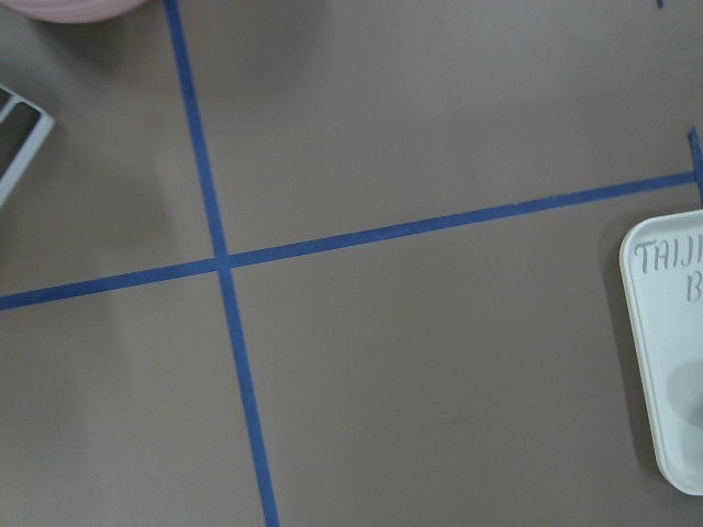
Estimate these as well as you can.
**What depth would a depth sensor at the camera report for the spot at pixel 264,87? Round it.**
40 centimeters

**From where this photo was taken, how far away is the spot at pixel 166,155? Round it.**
39 centimeters

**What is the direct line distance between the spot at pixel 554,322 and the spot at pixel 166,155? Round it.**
33 centimeters

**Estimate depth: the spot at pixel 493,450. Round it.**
40 centimeters

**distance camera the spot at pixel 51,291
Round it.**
37 centimeters

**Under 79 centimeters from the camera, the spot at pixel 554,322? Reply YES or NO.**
YES

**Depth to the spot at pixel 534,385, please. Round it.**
41 centimeters

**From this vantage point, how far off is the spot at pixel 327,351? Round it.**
39 centimeters

